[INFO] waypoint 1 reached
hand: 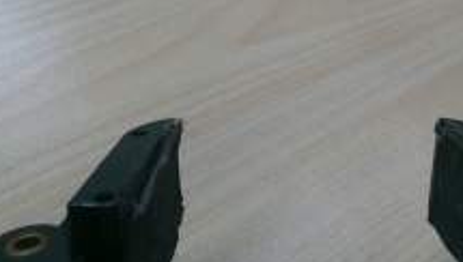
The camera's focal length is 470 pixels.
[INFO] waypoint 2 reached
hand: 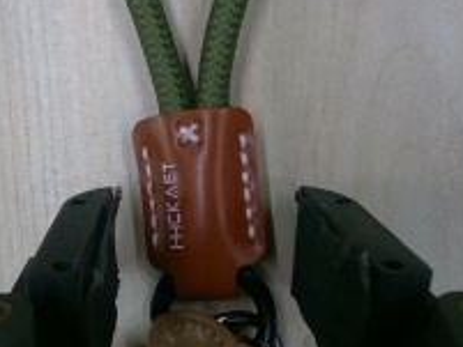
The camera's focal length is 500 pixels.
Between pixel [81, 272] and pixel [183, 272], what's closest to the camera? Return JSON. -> {"answer": "pixel [81, 272]"}
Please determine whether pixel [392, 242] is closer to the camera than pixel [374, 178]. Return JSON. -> {"answer": true}
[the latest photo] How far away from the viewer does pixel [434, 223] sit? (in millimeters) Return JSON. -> {"answer_mm": 115}
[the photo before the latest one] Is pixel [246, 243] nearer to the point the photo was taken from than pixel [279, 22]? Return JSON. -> {"answer": true}
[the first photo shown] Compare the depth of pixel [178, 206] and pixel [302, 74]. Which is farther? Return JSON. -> {"answer": "pixel [302, 74]"}
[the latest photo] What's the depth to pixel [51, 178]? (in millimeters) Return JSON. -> {"answer_mm": 112}
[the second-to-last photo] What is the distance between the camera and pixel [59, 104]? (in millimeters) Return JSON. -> {"answer_mm": 158}
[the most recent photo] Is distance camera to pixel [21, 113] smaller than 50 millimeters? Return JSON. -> {"answer": false}
